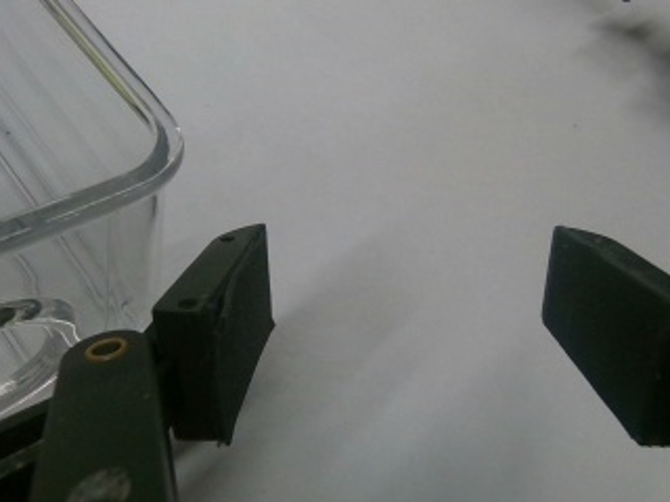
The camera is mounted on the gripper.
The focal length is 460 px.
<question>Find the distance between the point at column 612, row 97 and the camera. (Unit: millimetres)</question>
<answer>about 271 mm</answer>
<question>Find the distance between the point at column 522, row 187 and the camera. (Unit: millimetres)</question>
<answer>about 199 mm</answer>
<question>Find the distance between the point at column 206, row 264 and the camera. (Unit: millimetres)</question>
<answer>about 83 mm</answer>
